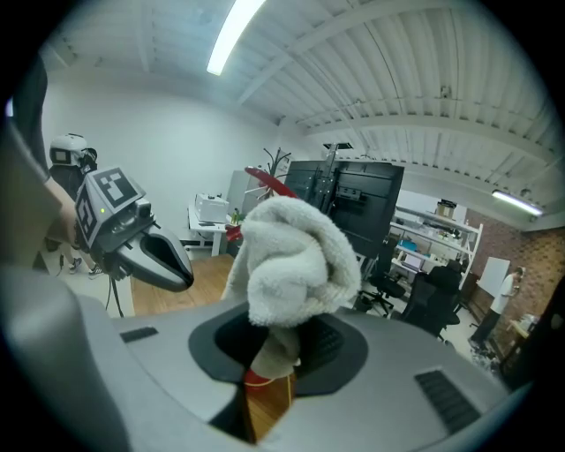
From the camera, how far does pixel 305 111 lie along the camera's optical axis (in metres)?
1.98

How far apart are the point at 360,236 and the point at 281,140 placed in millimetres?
2331

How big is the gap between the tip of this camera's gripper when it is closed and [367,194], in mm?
1030

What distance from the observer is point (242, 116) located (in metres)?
1.90

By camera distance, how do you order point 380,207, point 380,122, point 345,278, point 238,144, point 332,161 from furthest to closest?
point 238,144
point 380,122
point 332,161
point 380,207
point 345,278

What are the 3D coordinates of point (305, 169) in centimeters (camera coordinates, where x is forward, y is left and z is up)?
(133.5, -25.0, 58.1)

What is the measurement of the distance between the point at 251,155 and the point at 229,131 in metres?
0.56

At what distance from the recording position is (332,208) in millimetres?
1042

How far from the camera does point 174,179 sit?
162.5 centimetres

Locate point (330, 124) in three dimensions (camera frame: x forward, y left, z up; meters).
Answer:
(2.081, -0.931, 1.890)

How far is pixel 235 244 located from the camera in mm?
1707

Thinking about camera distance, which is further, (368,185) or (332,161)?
(332,161)

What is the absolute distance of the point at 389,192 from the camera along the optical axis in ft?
2.49

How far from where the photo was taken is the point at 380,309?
1.66 m

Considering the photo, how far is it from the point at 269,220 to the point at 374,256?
98.1 cm

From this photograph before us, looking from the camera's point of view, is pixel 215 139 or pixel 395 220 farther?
pixel 395 220

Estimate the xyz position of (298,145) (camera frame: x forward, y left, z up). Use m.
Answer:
(2.595, -0.376, 1.690)

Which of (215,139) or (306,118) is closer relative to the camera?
(215,139)

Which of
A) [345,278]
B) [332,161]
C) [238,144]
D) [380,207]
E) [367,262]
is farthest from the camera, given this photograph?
[367,262]

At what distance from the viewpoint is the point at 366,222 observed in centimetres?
86.2

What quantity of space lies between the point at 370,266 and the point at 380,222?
2.39 m

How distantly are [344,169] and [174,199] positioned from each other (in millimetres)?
2287

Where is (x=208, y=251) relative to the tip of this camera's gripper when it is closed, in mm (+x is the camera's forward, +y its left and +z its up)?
(2015, 1252, -420)

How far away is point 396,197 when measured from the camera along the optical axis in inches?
28.61

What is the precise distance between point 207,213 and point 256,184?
82.0 cm

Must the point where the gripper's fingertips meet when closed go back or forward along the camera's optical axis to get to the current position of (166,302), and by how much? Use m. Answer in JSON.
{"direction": "forward", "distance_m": 0.256}

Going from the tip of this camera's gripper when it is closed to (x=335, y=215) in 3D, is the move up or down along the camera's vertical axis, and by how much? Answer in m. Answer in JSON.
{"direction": "up", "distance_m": 0.120}
